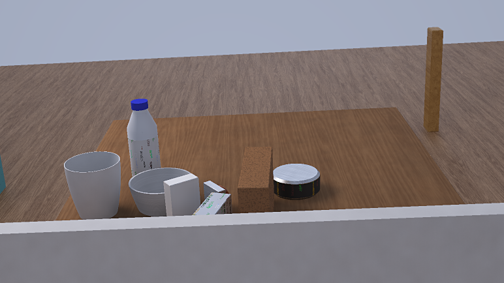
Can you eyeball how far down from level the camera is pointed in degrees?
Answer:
roughly 20°
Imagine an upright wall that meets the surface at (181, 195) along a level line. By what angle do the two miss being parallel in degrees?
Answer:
roughly 0°
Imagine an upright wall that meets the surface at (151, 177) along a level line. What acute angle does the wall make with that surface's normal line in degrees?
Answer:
roughly 78°
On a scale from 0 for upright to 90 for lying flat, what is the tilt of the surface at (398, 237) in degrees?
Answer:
roughly 0°
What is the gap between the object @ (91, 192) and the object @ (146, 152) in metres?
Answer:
roughly 0.06 m
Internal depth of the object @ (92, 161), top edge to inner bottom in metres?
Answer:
roughly 0.09 m
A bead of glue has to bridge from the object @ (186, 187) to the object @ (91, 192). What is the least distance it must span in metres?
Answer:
roughly 0.09 m
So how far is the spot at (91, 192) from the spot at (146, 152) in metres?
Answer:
roughly 0.15 m
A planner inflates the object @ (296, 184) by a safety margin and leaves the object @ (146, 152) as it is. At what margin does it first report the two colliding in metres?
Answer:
roughly 0.20 m
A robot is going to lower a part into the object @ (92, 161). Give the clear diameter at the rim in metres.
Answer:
roughly 0.09 m
